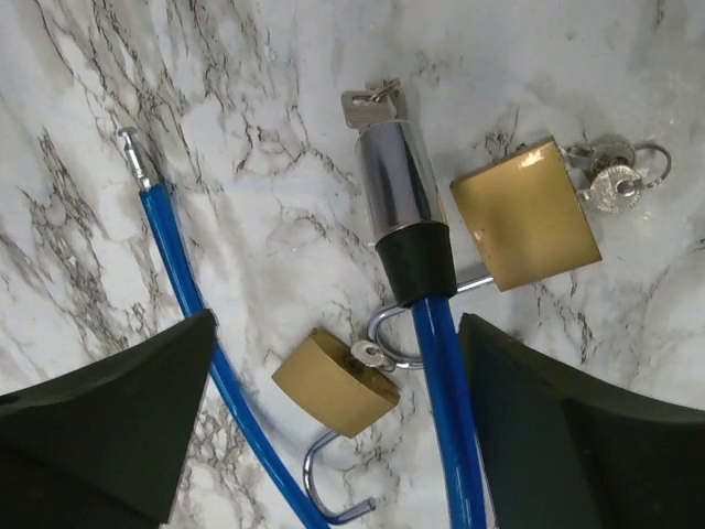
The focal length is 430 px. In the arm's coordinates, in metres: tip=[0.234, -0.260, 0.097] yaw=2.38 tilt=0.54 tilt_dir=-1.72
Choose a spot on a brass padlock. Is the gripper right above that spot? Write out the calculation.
Brass padlock: pixel (342, 391)
Going straight down, the gripper lands at: (396, 241)
Offset right in the image ≈ -0.026 m
Offset up in the image ≈ -0.092 m
Image right, in the arm's axes = (cos(yaw), sin(yaw)) = (cos(2.38), sin(2.38)) = (-0.724, 0.690)
Image up, in the arm's axes = (-sin(yaw), cos(yaw)) = (-0.690, -0.724)
Move = offset right · image right + offset up · image up = -0.026 · (-0.724, 0.690) + (-0.092) · (-0.690, -0.724) = (0.082, 0.049) m
New position = tip + move = (0.234, -0.260) + (0.082, 0.049) = (0.316, -0.211) m
Length of the move = √(0.082² + 0.049²) = 0.096 m
Lined up (within 0.02 m)? 0.096 ≥ 0.02, so no
